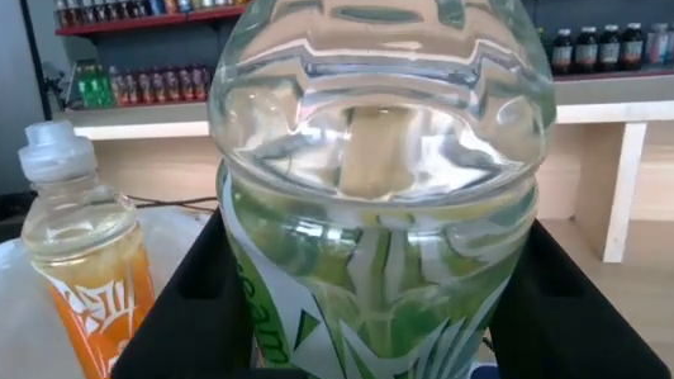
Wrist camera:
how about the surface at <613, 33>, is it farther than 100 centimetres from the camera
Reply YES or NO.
YES.
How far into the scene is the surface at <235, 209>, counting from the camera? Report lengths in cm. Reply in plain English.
From where the picture was taken, the surface at <235, 209> is about 7.8 centimetres away.
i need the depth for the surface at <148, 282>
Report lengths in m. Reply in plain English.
The surface at <148, 282> is at a depth of 0.294 metres.
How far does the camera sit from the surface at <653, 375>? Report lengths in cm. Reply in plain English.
In this image, the depth of the surface at <653, 375> is roughly 6.3 centimetres.
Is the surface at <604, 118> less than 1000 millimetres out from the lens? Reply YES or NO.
YES.
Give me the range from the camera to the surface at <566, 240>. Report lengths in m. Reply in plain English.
Measured from the camera, the surface at <566, 240> is 0.490 metres away.
